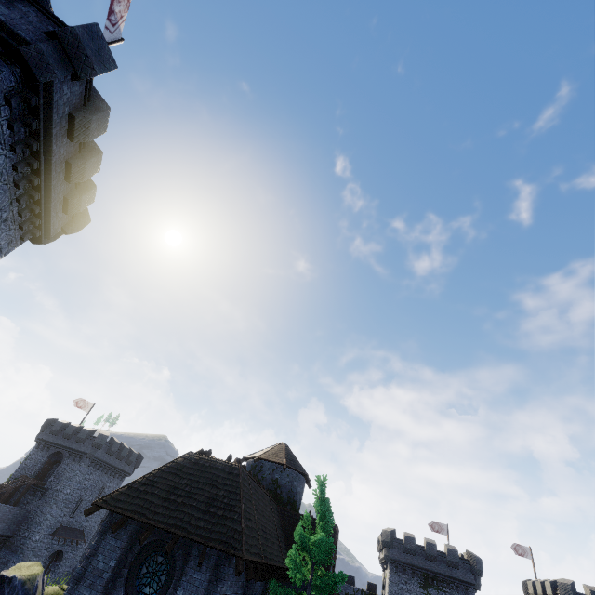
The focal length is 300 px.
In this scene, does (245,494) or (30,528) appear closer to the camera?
(245,494)

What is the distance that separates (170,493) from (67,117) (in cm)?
1641

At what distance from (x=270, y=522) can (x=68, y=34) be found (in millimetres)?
24330

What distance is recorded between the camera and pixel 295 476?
24.6 m

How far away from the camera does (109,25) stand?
43.1ft

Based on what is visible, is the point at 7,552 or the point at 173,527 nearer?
the point at 173,527

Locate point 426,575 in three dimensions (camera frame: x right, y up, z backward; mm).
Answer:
(15987, -34571, -36938)

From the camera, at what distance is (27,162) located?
12.0m

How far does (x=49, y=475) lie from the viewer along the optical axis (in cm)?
4444

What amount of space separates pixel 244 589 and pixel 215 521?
12.3ft

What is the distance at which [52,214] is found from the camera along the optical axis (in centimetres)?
1539

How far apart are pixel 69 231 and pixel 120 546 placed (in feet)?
53.2

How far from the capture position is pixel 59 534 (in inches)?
1490

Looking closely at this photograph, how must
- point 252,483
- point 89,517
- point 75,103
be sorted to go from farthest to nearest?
point 89,517
point 252,483
point 75,103

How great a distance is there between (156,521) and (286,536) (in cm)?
1303

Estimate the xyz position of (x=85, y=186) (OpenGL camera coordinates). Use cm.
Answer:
(-1149, 601, -1609)

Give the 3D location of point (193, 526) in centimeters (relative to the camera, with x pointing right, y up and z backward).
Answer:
(-417, -921, -1196)

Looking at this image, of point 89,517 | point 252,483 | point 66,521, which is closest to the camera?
point 252,483

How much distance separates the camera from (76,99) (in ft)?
38.2

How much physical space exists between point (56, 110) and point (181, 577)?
1814cm

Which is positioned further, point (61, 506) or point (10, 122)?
point (61, 506)

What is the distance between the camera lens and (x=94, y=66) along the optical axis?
10.8 metres

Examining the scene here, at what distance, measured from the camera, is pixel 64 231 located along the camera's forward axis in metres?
17.3
